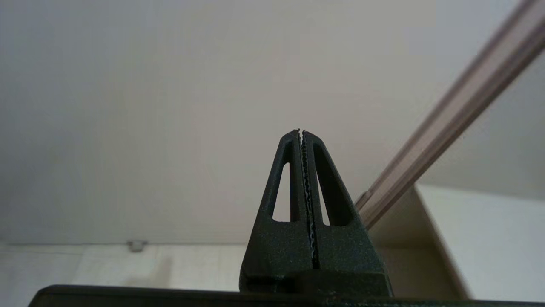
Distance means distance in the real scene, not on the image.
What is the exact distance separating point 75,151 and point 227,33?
0.379 metres

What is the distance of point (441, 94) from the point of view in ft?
1.628

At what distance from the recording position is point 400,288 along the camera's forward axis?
860 mm

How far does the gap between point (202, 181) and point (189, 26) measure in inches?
13.53

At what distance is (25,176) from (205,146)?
379 millimetres

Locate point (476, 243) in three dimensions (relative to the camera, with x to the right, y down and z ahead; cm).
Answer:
(42.3, 18.5, 56.7)

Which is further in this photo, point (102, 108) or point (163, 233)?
point (163, 233)

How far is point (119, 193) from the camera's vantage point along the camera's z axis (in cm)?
62.0

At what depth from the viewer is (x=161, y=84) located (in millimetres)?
431

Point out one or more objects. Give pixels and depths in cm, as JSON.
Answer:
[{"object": "small metal door stop", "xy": [136, 244], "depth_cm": 77.7}]

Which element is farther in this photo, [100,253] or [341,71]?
[100,253]

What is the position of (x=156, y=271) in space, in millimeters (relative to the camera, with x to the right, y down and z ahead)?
(-332, 329, 766)

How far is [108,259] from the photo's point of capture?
2.485 ft

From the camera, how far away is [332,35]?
0.396 meters

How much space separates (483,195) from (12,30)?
959 mm

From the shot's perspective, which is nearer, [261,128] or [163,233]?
[261,128]

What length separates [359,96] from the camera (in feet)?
1.582

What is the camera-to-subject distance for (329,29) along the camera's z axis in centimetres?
38.9
